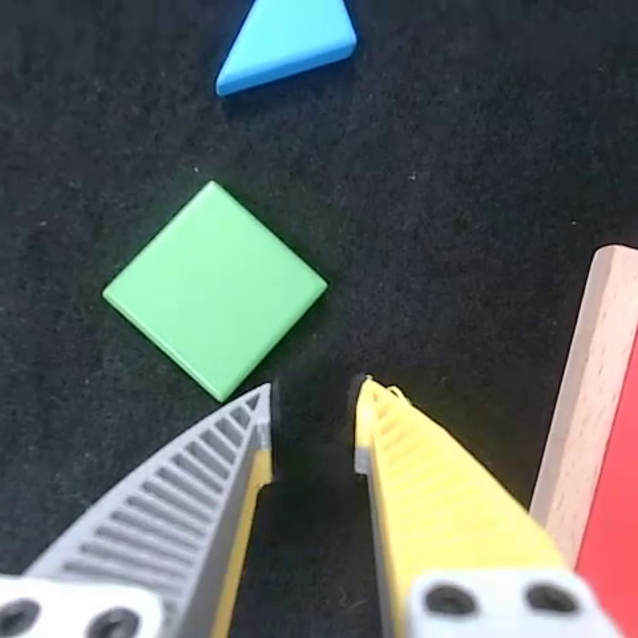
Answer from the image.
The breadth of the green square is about 35 millimetres.
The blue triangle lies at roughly 138 millimetres from the camera.
